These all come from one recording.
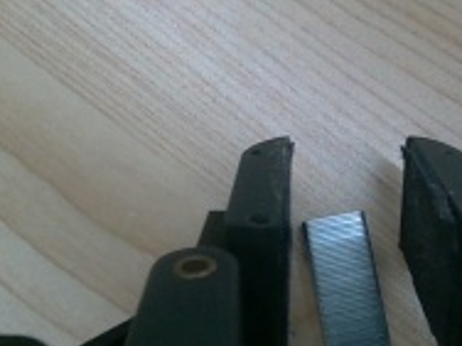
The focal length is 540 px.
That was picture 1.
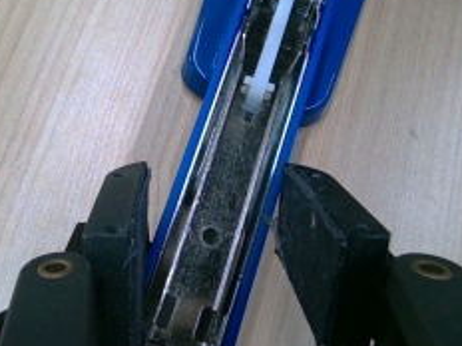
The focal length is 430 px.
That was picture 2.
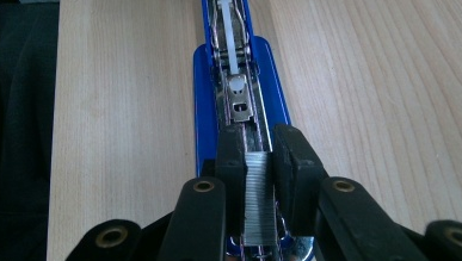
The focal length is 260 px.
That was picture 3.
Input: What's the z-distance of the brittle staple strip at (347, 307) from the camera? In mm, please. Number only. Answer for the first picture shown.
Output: 103
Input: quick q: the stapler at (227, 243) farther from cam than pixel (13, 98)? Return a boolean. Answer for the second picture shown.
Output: False
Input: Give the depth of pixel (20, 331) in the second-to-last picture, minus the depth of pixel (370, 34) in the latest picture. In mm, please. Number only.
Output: -112
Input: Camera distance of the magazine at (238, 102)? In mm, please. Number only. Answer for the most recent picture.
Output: 123
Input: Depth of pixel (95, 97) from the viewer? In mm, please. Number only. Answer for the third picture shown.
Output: 169
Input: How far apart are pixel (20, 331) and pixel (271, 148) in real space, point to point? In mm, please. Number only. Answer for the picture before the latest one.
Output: 68
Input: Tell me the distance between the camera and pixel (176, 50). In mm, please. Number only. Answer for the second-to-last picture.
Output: 152
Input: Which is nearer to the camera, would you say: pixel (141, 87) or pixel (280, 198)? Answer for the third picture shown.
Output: pixel (280, 198)
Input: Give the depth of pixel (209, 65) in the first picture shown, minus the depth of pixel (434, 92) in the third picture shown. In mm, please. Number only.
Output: -29
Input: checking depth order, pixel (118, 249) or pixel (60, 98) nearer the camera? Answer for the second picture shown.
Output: pixel (118, 249)
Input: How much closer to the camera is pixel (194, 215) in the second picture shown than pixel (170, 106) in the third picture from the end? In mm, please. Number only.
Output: 22
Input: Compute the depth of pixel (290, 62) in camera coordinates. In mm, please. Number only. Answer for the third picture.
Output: 165
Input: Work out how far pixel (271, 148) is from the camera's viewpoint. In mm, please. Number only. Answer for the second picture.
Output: 104
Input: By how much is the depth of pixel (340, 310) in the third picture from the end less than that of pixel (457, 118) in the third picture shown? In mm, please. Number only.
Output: 43
